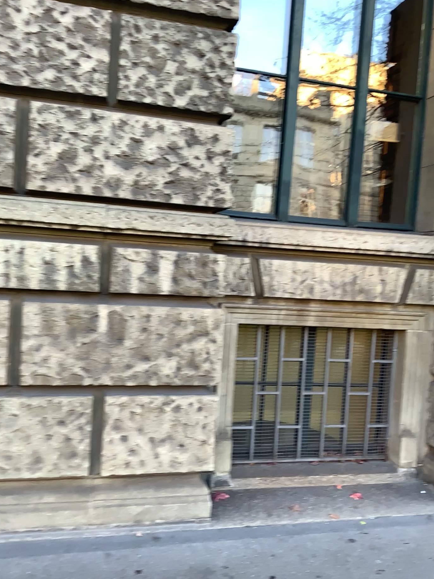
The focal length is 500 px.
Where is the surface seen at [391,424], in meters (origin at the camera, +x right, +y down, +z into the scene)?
(1.27, 0.98, 3.65)

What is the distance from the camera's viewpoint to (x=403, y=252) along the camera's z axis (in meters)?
3.43

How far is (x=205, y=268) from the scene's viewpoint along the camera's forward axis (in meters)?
2.83

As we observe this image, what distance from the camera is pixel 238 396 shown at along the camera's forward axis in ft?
11.4

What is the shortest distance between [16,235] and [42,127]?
57 cm

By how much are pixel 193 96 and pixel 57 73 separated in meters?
0.72

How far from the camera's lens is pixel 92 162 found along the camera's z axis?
2.63 metres

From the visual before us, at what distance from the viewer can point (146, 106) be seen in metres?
2.68

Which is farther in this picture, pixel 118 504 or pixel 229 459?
pixel 229 459

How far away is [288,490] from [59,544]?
1469mm

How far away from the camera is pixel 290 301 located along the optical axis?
3.34 meters

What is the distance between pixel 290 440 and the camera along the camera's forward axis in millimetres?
3611

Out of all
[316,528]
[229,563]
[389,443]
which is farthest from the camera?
[389,443]

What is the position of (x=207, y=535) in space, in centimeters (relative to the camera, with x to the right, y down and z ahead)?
(-5, 135, 277)

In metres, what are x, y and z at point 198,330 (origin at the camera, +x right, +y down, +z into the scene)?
(-0.10, 0.23, 2.83)

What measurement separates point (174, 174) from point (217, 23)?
2.85 ft

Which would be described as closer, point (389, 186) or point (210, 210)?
point (210, 210)

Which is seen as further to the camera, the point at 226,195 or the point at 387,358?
the point at 387,358

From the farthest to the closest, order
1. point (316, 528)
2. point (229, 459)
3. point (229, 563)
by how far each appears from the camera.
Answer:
point (229, 459) → point (316, 528) → point (229, 563)

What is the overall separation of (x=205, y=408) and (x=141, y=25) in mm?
2110

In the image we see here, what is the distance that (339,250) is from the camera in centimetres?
331

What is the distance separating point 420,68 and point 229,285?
2.30 m

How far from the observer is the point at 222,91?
9.14ft
